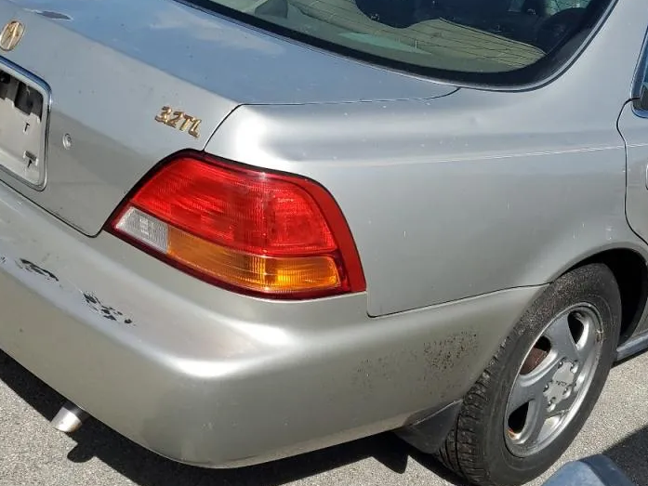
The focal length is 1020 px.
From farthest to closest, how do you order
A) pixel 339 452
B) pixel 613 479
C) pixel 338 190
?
1. pixel 339 452
2. pixel 338 190
3. pixel 613 479

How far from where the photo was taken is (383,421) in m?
2.33

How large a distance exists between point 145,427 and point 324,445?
412mm

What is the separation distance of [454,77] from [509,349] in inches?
26.5

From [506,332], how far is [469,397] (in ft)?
0.63

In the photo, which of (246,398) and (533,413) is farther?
(533,413)

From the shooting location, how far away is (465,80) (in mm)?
2389

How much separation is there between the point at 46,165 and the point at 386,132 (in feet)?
2.46

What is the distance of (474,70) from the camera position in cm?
246

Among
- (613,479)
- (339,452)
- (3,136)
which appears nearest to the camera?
(613,479)

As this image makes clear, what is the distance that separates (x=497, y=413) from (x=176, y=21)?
4.07ft

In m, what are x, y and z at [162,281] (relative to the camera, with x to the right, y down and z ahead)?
(-0.32, 0.08, 2.09)

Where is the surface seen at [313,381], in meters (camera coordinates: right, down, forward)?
(-0.02, 0.28, 2.09)

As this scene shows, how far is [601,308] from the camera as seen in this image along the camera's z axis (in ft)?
9.08

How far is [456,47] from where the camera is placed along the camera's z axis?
2571 mm

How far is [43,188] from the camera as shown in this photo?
2295 millimetres

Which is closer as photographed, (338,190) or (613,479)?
(613,479)

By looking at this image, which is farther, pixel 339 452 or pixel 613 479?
pixel 339 452

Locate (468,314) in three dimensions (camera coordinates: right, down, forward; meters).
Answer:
(0.33, 0.16, 2.29)

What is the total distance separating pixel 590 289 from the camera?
266 cm

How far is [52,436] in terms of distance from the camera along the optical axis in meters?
2.78

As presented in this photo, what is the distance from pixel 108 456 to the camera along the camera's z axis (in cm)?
275

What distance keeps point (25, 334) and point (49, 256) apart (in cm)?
18
